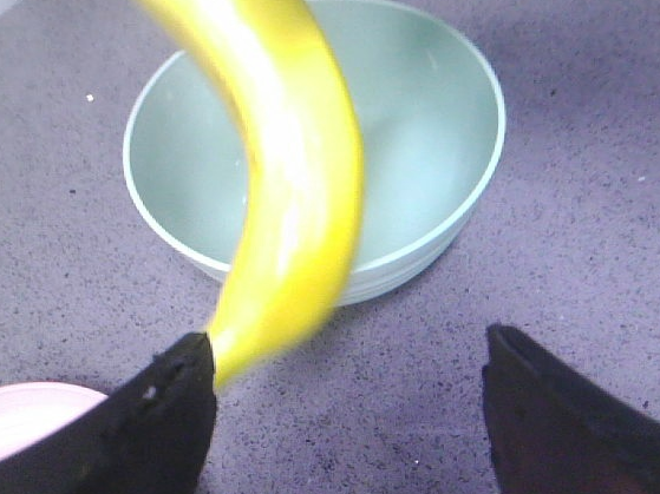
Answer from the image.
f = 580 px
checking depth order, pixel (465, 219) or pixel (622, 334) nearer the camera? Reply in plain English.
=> Pixel (465, 219), I think.
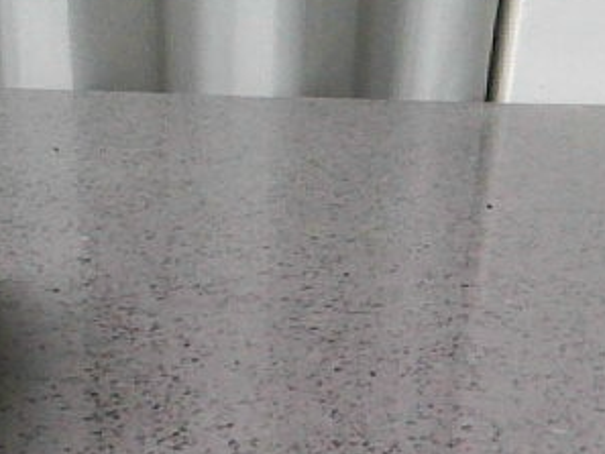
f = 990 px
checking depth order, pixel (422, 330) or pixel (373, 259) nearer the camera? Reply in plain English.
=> Pixel (422, 330), I think.
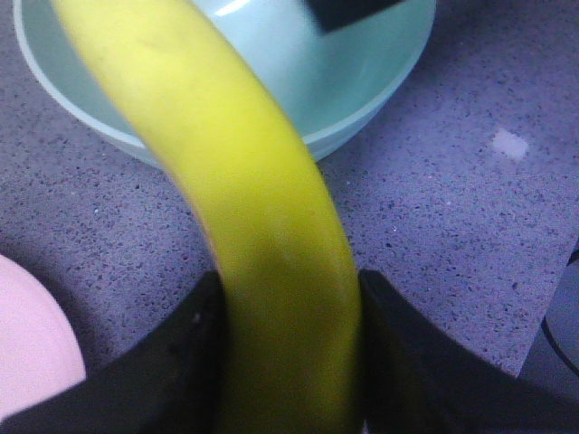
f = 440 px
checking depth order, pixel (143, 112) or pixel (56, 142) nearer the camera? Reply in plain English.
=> Pixel (143, 112), I think.
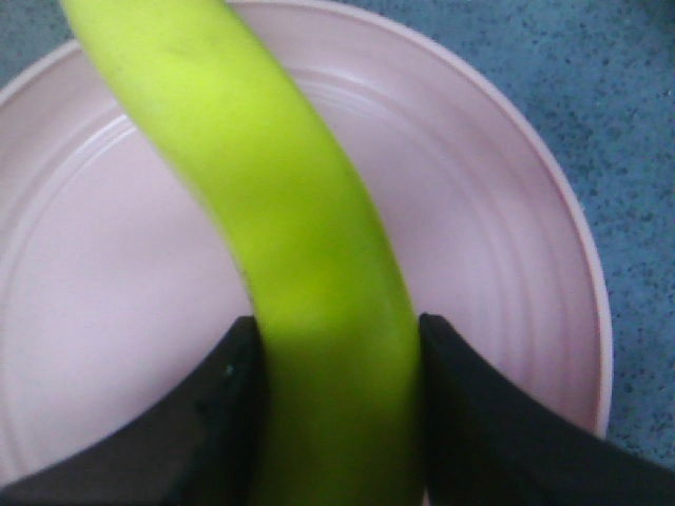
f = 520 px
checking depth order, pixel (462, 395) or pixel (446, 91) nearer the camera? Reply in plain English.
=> Pixel (462, 395), I think.
